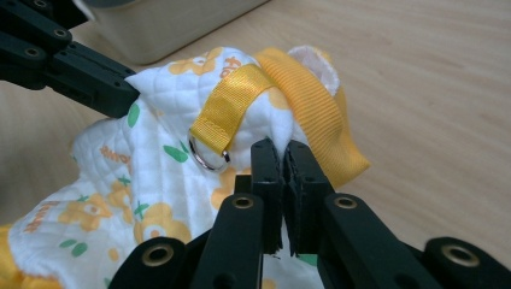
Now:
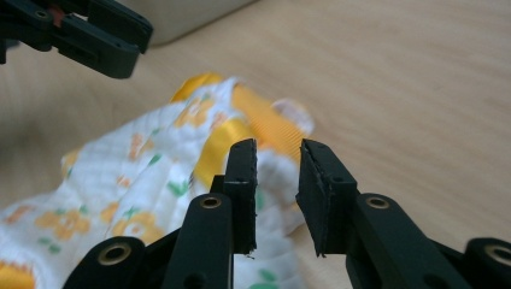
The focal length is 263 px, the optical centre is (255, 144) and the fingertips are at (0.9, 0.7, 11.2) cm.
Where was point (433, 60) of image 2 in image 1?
[426, 73]
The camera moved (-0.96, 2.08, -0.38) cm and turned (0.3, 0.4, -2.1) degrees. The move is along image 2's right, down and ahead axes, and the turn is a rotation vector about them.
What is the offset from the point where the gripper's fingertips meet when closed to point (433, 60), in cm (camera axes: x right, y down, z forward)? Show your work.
Match in image 1: (426, 73)
Lens distortion: small
Corrected for the turn = (426, 73) rotated by (-0.3, -0.4, 2.1) degrees = (426, 81)
Shift in y = 81 - 60 = 21 px
Pixels from centre = 81 - 144 = -63 px
Depth = (focal length * move down - pixels from centre * move ahead) / shift = (263 * 2.08 - (-63) * (-0.38)) / 21 = (547.04 - 23.94) / 21 = 523.1 / 21 = 24.9 cm
Right of the camera ≈ 17.1 cm
Down from the camera ≈ -8.0 cm
Offset = (right, down, depth) - fingertips = (17.1, -8.0, 24.9) - (0.9, 0.7, 11.2) = (16.2, -8.7, 13.7) cm
Would closing now pinch that exact spot? no
